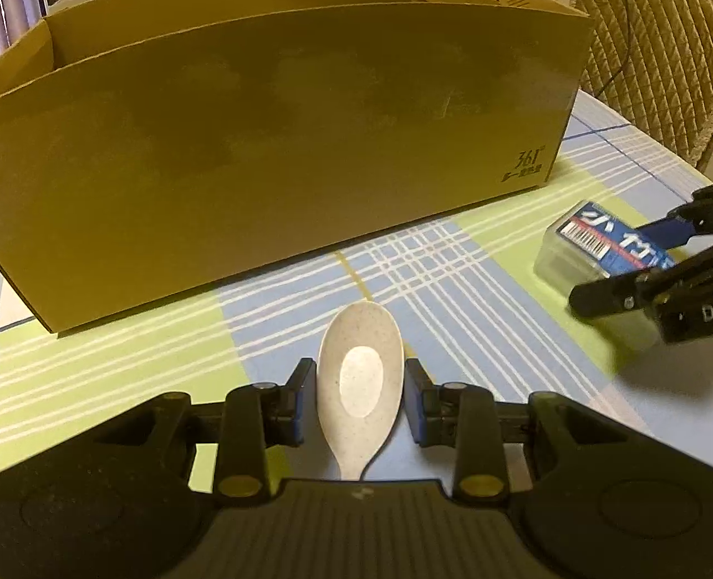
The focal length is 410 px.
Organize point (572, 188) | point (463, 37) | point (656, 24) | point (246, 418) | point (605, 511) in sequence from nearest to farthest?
point (605, 511) < point (246, 418) < point (463, 37) < point (572, 188) < point (656, 24)

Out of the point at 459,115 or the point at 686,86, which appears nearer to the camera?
the point at 459,115

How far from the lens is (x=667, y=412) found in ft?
0.527

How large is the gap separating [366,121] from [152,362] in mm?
151

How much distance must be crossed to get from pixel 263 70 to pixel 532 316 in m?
0.172

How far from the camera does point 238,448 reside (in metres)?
0.073

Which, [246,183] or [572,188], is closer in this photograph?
[246,183]

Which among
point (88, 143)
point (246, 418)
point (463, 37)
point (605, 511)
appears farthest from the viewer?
point (463, 37)

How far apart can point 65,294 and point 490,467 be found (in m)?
0.195

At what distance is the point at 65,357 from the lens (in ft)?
0.577

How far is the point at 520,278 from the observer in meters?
0.219

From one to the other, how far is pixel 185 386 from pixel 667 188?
15.64 inches

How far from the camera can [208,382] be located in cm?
17.5

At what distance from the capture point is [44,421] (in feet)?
0.497

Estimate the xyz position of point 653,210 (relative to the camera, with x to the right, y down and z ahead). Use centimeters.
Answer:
(23.9, -6.0, 26.5)

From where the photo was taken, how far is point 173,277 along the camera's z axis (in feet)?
0.628

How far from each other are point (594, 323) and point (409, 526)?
0.619 feet

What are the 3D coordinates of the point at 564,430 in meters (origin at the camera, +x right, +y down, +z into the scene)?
(0.042, 0.030, 0.074)

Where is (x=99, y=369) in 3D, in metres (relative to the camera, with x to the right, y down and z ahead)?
(-0.127, 0.041, 0.174)

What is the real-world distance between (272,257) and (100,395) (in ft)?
0.374

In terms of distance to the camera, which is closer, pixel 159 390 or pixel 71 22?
pixel 159 390

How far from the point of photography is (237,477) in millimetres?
64

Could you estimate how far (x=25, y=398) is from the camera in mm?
156
